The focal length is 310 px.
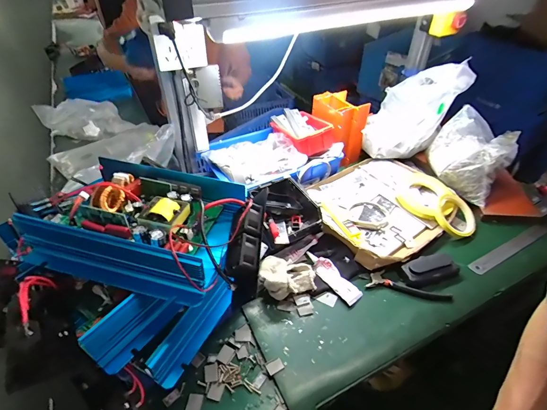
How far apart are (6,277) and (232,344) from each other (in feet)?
1.077

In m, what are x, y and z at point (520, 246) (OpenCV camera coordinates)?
(0.473, 0.079, 0.601)

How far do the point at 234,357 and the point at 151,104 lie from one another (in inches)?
32.55

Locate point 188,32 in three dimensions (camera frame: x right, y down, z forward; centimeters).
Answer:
(-14.3, -29.1, 53.0)

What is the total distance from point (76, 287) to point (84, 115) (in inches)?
27.85

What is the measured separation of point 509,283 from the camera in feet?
1.756

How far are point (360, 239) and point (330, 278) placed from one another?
0.317ft

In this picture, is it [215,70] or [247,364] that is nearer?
[247,364]

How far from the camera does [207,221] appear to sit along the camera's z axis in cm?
40.6

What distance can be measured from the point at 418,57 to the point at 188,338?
2.967 feet

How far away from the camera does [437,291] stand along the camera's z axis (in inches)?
20.90

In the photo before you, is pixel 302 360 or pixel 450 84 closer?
pixel 302 360

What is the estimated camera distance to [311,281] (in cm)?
54.3

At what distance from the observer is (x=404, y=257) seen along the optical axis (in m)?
0.580

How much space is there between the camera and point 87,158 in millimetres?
792

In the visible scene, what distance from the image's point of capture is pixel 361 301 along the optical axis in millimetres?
534

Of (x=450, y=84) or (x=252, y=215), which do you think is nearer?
(x=252, y=215)

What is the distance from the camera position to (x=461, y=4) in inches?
24.07

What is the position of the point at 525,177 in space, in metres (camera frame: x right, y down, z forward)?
(1.148, -0.123, 1.429)

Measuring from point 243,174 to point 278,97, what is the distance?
1571 millimetres

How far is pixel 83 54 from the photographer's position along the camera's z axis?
1464 millimetres

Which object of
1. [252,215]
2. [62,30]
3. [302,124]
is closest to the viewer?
[252,215]

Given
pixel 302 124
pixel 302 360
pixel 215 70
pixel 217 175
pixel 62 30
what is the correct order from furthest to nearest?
pixel 62 30
pixel 302 124
pixel 217 175
pixel 215 70
pixel 302 360
